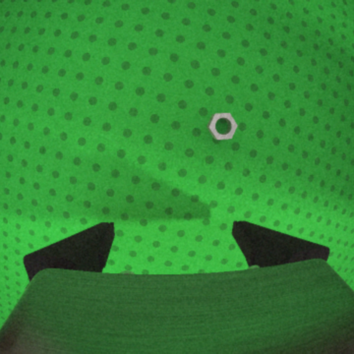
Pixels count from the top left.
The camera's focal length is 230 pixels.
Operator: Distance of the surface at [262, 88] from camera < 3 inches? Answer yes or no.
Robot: No
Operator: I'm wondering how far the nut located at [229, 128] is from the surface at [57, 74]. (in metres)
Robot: About 0.096 metres apart.
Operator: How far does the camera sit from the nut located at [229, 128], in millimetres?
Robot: About 112 millimetres from the camera.
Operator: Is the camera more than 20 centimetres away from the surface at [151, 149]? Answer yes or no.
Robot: No
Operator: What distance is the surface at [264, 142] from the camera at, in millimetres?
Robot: Roughly 118 millimetres from the viewpoint.
